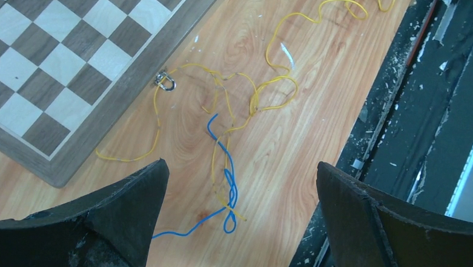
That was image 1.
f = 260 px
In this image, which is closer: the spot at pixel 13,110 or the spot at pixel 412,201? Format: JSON {"estimate": "spot at pixel 13,110"}
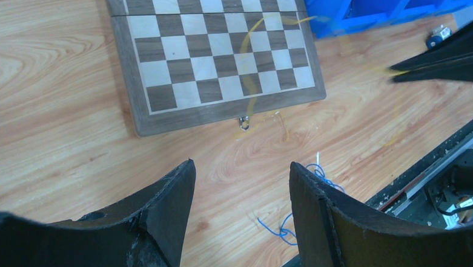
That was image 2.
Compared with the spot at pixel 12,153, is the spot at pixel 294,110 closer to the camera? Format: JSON {"estimate": false}
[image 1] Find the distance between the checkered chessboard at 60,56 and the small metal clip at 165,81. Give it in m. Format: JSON {"estimate_m": 0.099}
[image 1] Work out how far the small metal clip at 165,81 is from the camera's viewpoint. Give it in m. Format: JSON {"estimate_m": 0.288}
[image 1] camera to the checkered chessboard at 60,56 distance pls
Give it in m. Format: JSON {"estimate_m": 0.253}
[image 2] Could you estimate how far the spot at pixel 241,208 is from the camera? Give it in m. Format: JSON {"estimate_m": 0.367}
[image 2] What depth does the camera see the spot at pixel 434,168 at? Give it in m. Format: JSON {"estimate_m": 0.542}
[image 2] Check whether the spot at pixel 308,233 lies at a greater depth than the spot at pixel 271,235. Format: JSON {"estimate": false}
